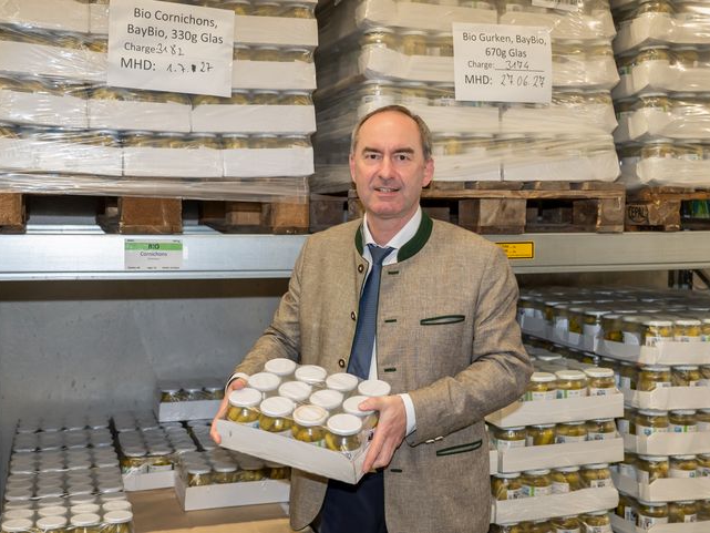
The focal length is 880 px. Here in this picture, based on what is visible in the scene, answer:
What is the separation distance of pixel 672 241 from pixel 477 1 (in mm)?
1396

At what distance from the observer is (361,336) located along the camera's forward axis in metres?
2.99

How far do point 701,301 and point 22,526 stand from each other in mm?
3421

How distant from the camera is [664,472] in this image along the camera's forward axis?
156 inches

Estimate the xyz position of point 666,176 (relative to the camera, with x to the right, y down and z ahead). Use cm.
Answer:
(137, -40, 388)

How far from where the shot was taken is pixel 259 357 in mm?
3059

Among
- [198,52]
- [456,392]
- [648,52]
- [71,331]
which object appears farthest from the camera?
[71,331]

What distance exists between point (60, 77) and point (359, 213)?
4.09ft

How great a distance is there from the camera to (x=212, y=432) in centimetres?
268

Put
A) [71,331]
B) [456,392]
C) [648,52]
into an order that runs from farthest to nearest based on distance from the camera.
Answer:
[71,331] > [648,52] > [456,392]

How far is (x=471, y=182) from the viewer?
11.9ft

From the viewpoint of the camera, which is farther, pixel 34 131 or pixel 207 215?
pixel 207 215

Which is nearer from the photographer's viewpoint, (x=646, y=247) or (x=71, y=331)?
(x=646, y=247)

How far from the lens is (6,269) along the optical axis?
122 inches

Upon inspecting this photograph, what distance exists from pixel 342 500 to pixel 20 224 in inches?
58.5

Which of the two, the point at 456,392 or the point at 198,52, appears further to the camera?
the point at 198,52

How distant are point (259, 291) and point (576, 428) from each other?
2.15 metres

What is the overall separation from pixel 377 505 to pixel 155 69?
1.73 metres

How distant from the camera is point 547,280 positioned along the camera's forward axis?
5.89 m

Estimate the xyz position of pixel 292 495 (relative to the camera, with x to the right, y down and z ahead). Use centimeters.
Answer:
(-23, 84, 325)

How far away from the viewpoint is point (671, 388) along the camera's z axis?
3.94 metres

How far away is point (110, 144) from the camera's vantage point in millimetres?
3183

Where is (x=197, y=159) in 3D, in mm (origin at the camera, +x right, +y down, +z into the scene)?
(-586, -400, 3284)
